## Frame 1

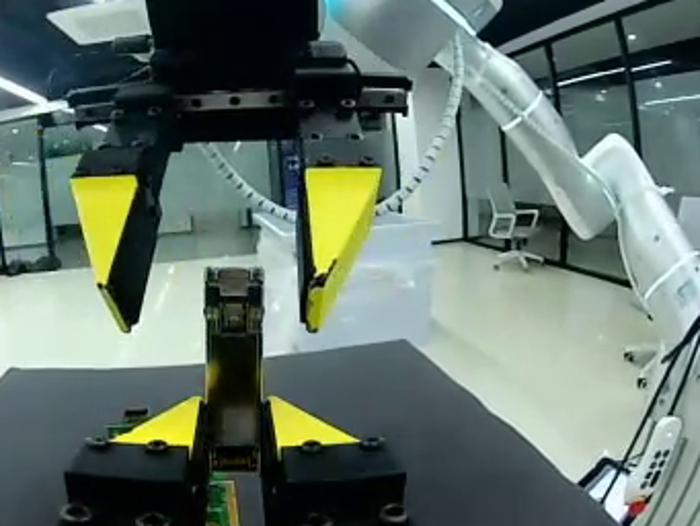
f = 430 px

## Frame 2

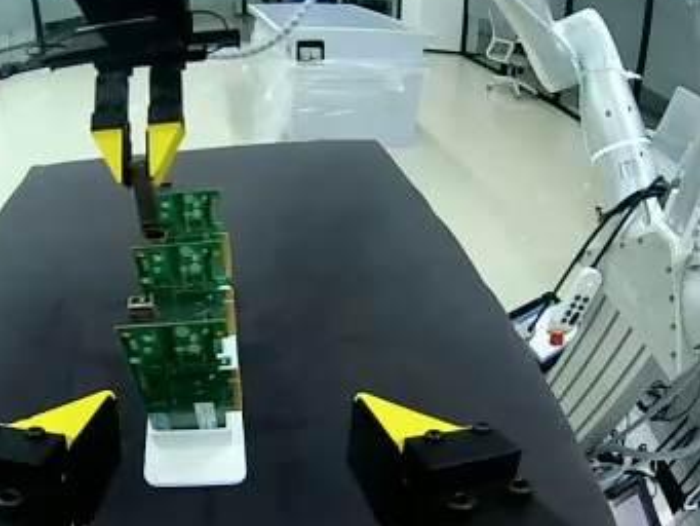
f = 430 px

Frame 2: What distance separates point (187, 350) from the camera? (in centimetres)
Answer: 24
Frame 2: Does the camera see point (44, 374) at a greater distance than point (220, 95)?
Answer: No
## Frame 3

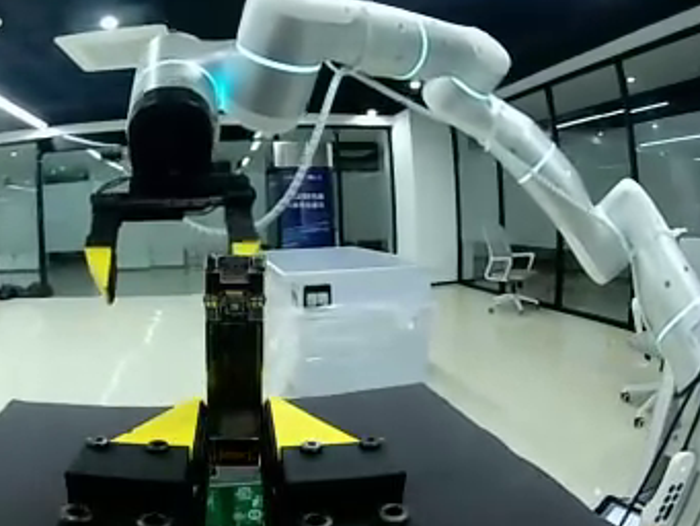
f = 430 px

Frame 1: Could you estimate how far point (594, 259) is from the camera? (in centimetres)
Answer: 427
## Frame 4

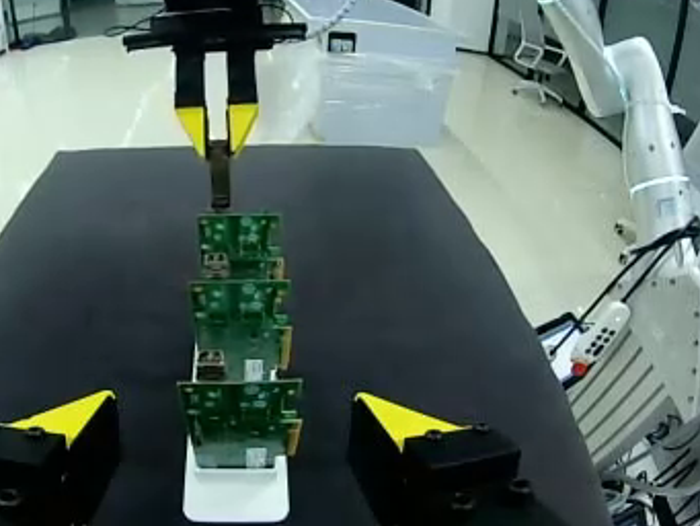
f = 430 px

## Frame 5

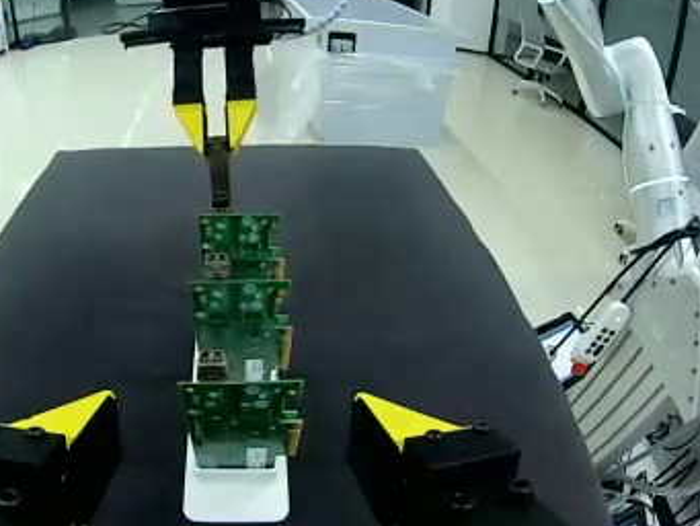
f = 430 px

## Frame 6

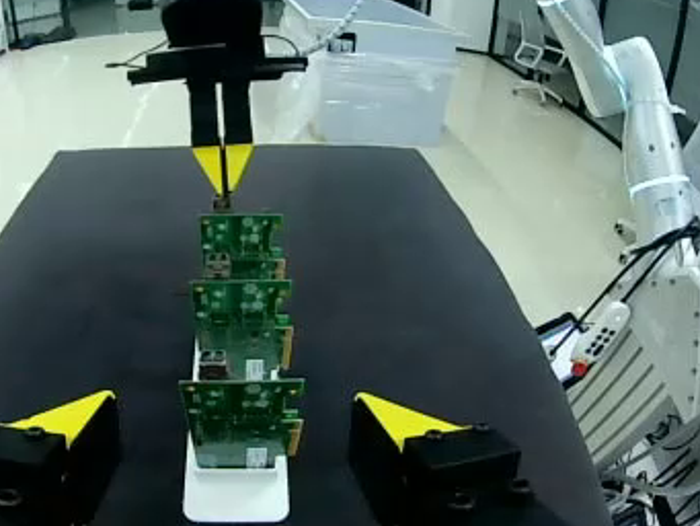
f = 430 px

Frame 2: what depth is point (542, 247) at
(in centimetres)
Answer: 205
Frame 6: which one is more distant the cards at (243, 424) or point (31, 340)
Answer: point (31, 340)
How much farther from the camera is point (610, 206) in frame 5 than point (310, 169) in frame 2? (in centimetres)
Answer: 187
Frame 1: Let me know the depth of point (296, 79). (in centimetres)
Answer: 15
